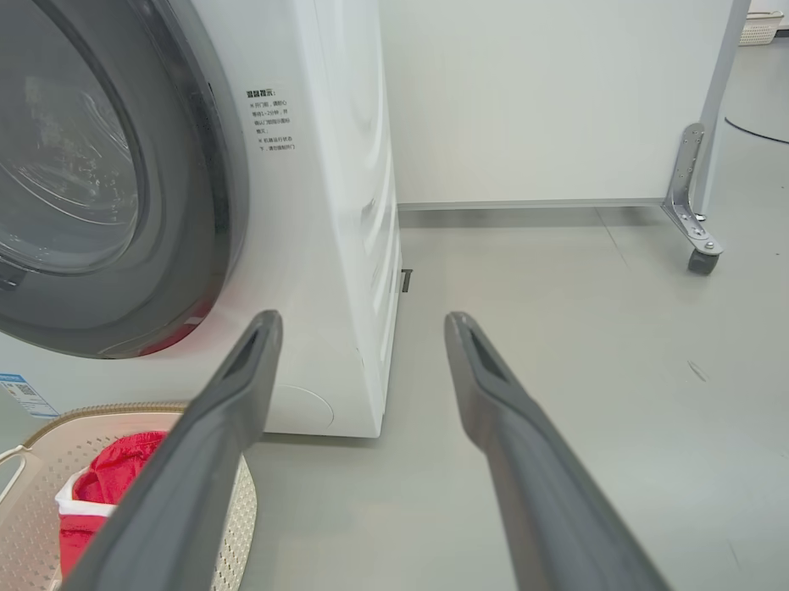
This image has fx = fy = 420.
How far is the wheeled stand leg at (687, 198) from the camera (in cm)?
79.4
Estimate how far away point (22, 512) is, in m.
0.452
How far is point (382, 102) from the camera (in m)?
0.590
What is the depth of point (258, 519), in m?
0.506
